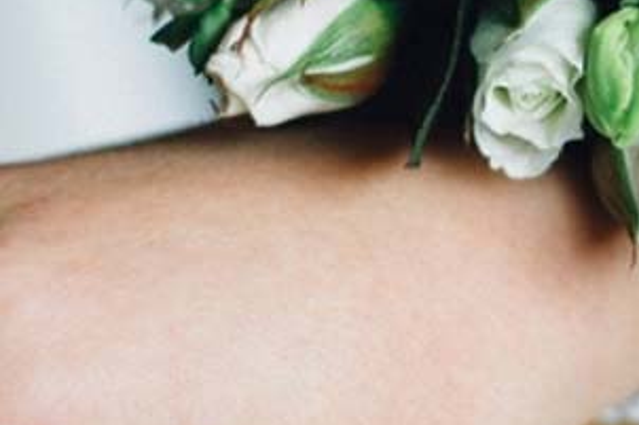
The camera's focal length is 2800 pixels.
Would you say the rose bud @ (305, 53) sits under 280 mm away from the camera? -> no
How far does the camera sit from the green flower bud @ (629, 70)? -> 438 mm
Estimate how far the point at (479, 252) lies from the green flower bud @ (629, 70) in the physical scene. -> 67 mm
